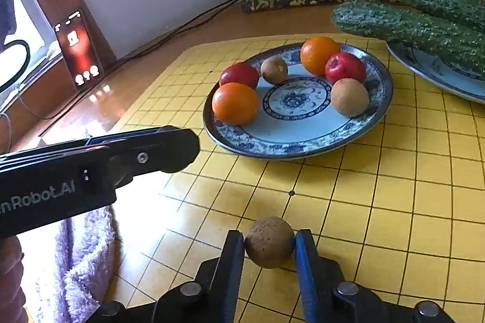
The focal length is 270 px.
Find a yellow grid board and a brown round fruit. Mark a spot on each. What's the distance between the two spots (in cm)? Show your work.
Yellow grid board: pixel (445, 203), depth ~ 12.8 cm
Brown round fruit: pixel (269, 241), depth ~ 11.9 cm
Offset across the image ~ 9.9 cm
Depth offset = 12.8 - 11.9 = 0.9 cm
Total distance = sqrt(offset across the image**2 + depth offset**2) = sqrt(9.9**2 + 0.9**2) = 9.9 cm
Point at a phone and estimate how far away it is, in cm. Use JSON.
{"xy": [78, 48], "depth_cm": 39.8}
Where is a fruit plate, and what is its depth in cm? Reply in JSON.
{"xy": [284, 133], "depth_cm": 18.7}
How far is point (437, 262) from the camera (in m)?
0.110
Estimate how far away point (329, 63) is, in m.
0.188
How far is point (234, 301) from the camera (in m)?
0.084
